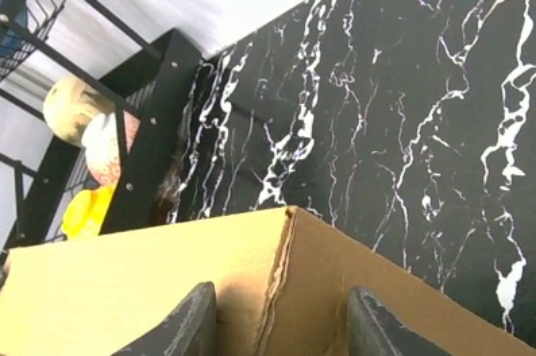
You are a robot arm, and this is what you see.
**Question:** Determine if the end effector, advanced 10 mm along its pointing direction, would still be short of the box near (122, 278). (Y/N)
**Answer:** Y

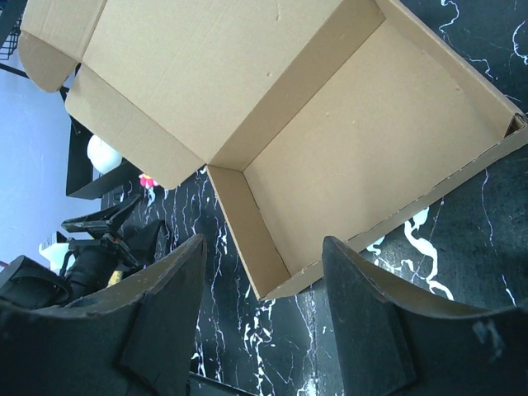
**Question:** Determine if the end effector, advanced 100 mm along its pointing direction, would still be short of the box near (330, 124). (Y/N)
**Answer:** Y

